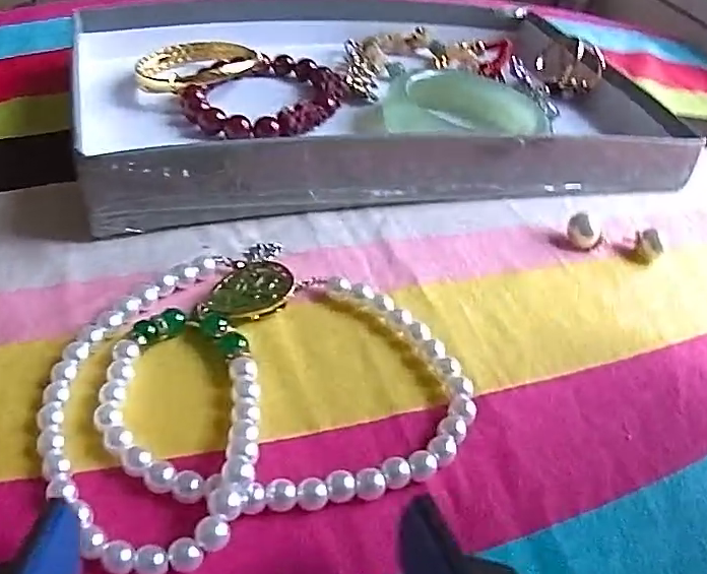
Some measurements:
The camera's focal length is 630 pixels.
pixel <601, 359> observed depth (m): 0.195
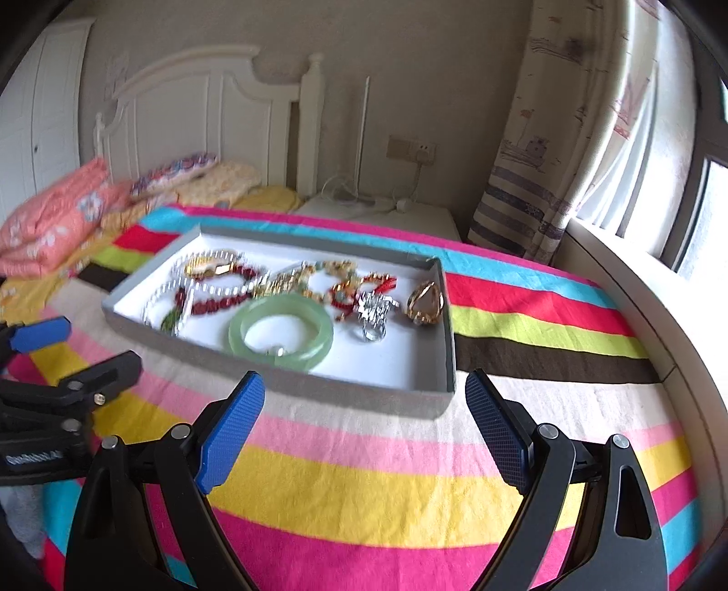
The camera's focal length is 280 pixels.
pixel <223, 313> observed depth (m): 0.220
